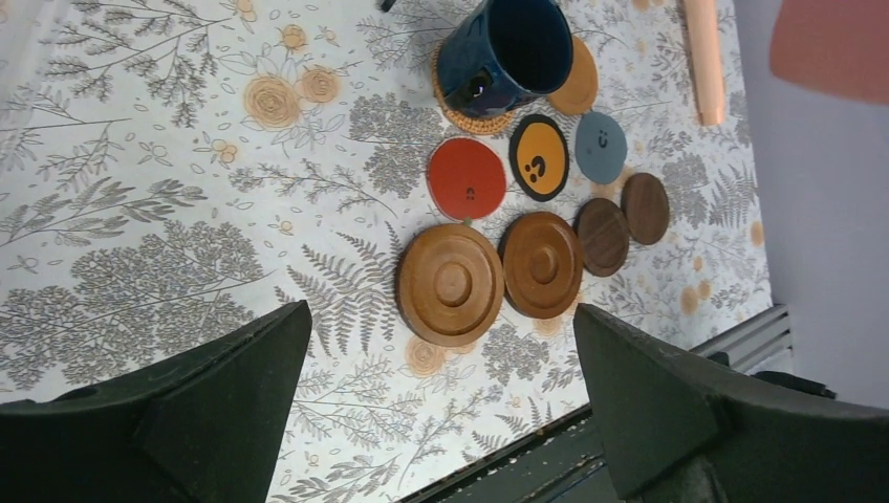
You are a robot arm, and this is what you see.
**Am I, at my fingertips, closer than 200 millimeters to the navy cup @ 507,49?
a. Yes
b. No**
b

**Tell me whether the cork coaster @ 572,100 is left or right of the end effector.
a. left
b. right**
b

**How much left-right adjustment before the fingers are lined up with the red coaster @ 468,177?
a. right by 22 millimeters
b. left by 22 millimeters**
a

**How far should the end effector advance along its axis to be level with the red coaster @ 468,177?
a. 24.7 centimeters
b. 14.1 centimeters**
a

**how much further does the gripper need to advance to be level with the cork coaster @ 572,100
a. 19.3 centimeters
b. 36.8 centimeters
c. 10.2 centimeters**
b

